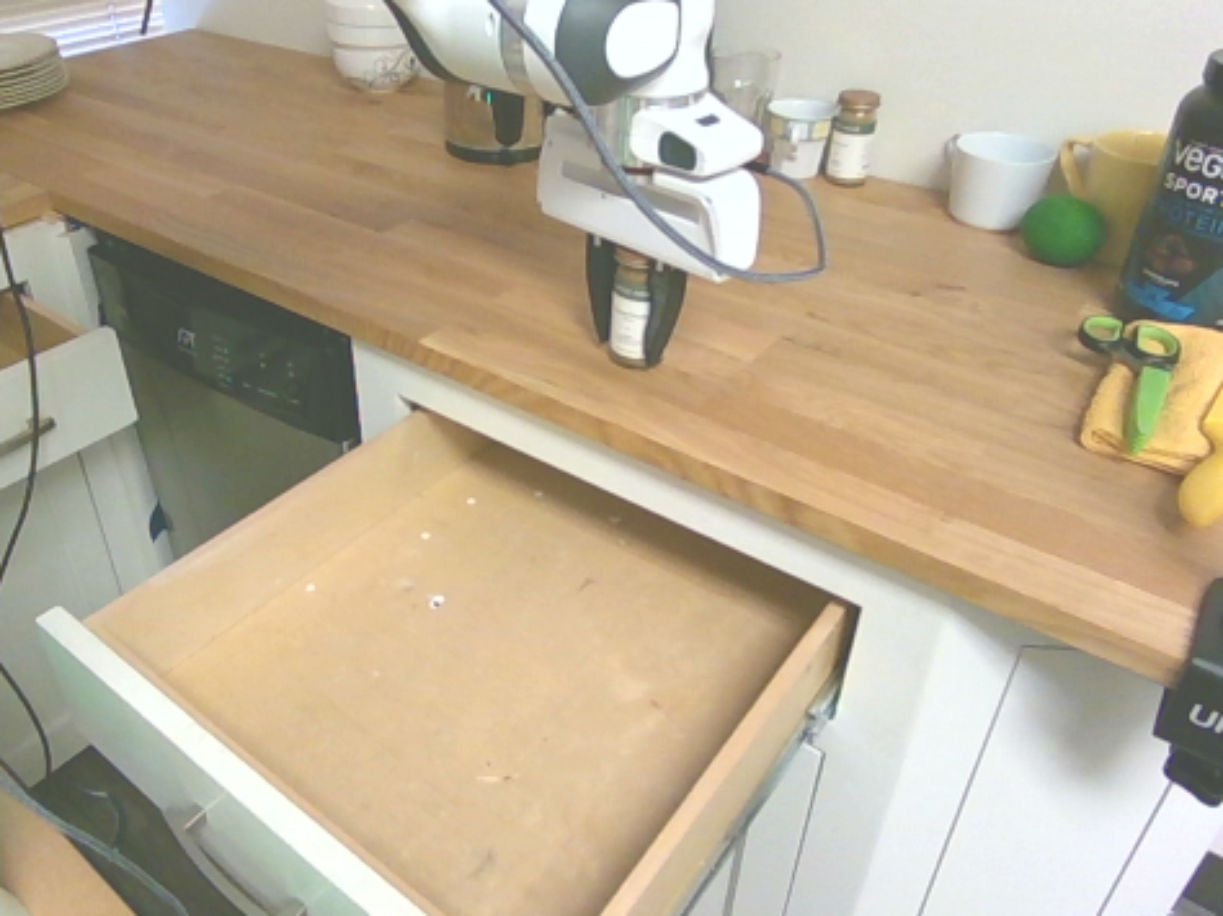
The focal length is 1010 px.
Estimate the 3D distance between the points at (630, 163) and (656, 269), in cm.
8.7
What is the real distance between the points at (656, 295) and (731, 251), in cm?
9.2
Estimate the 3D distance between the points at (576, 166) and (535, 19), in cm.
19.7
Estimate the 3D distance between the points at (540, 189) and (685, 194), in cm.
15.1
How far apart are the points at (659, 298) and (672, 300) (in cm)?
1.2
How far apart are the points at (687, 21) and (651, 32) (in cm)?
5.9
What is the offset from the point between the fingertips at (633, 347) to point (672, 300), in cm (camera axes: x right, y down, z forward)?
2.3, -3.4, -5.4
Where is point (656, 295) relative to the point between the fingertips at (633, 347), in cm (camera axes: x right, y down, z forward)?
1.0, -3.8, -5.7
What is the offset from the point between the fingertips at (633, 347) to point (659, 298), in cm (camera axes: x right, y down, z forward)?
1.2, -3.6, -5.8
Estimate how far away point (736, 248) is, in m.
0.71
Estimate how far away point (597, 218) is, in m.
0.79
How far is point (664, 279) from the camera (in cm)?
77.0
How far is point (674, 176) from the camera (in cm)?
70.4
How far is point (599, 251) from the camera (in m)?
0.81
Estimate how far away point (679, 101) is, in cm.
69.6
